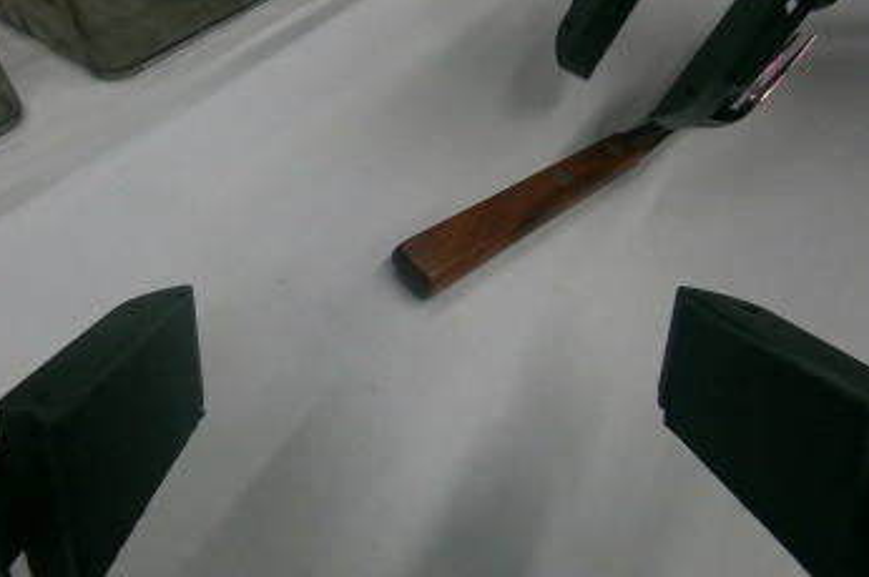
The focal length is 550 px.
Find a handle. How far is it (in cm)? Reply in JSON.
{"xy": [450, 247], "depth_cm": 15.4}
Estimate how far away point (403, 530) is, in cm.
11.6
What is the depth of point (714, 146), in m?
0.205
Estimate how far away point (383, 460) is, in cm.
12.4
